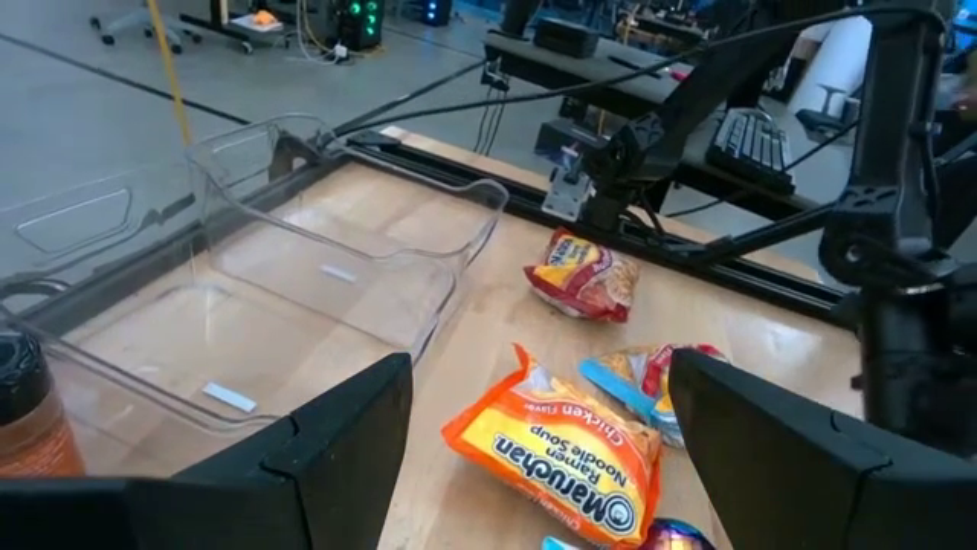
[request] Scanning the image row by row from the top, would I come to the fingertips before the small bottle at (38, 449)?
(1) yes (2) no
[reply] 1
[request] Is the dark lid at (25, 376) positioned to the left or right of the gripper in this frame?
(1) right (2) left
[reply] 2
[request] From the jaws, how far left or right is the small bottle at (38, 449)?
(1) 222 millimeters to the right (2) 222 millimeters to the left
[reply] 2
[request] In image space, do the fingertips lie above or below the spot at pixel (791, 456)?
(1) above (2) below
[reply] 1
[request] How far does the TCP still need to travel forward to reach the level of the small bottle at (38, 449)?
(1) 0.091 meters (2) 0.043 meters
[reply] 1
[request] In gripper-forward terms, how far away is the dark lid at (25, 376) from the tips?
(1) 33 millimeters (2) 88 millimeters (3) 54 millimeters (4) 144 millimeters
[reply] 2
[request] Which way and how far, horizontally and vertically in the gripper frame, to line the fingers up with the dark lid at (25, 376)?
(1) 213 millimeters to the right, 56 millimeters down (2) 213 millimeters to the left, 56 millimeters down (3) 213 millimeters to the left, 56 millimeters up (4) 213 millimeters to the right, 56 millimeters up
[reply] 2
